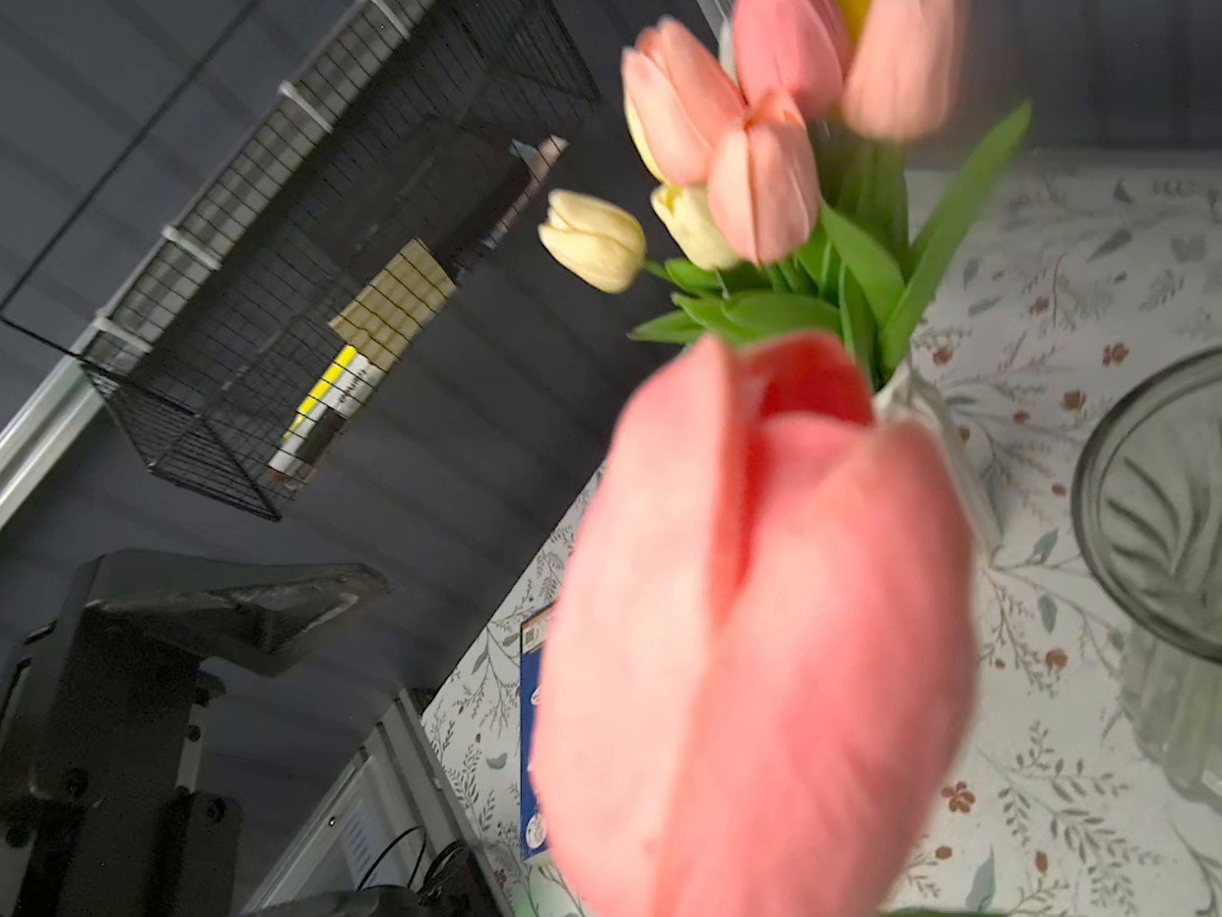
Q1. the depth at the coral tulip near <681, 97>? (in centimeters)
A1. Somewhere near 19.8 cm.

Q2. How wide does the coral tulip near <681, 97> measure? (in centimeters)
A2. Around 3.3 cm across.

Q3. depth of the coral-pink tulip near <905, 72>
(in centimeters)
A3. That's 19.1 cm.

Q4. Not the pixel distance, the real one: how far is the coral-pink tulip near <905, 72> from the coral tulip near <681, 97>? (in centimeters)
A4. Around 6.5 cm, point to point.

